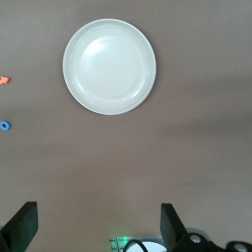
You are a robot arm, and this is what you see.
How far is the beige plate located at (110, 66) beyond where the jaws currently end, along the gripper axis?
Approximately 12.6 inches
